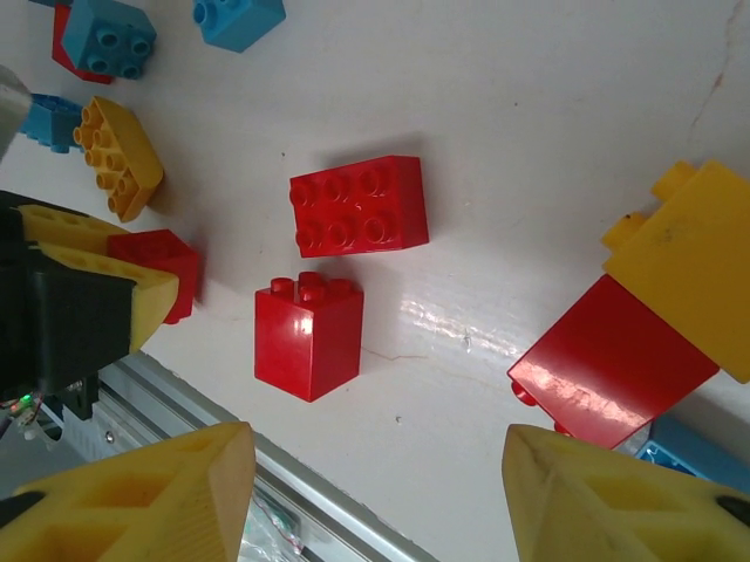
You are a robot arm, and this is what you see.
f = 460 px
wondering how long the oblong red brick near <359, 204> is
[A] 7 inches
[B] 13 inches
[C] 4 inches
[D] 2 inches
[D] 2 inches
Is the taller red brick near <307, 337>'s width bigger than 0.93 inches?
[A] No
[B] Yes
[B] Yes
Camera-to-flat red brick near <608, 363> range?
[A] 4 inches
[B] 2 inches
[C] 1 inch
[A] 4 inches
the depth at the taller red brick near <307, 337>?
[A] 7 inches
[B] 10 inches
[A] 7 inches
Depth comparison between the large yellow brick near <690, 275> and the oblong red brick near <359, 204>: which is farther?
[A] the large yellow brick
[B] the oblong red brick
[B] the oblong red brick
